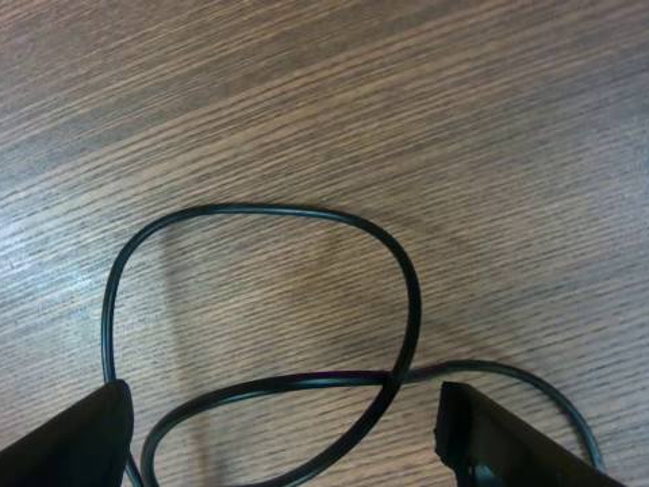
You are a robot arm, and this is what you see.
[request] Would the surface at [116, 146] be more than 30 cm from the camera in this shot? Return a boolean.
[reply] False
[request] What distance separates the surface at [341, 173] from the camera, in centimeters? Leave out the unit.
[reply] 15
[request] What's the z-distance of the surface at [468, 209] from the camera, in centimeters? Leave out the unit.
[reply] 15
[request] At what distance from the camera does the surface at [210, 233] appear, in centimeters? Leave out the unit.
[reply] 15
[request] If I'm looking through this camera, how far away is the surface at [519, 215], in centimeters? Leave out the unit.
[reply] 15
